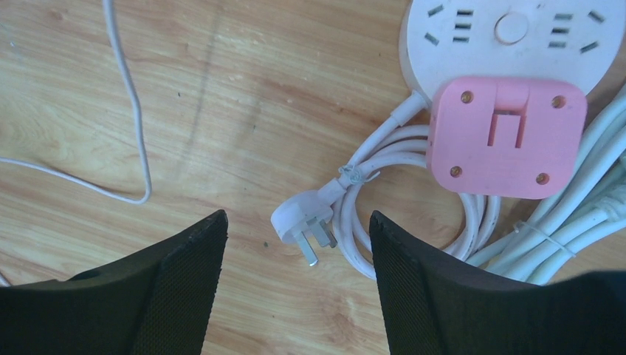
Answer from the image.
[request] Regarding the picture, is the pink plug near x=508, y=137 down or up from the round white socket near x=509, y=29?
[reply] Down.
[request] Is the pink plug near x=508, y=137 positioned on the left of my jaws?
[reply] Nope.
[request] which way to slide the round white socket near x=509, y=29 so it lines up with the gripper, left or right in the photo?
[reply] Left.
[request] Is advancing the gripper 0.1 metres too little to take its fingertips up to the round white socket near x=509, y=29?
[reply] Nope.
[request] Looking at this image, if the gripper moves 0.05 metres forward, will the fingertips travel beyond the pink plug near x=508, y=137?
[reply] Yep.
